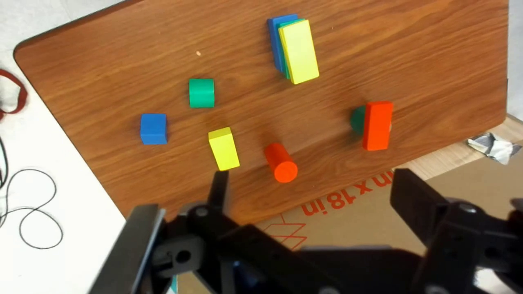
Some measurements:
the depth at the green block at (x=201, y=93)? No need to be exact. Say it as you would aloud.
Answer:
thirty-five centimetres
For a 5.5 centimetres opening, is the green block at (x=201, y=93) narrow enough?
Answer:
yes
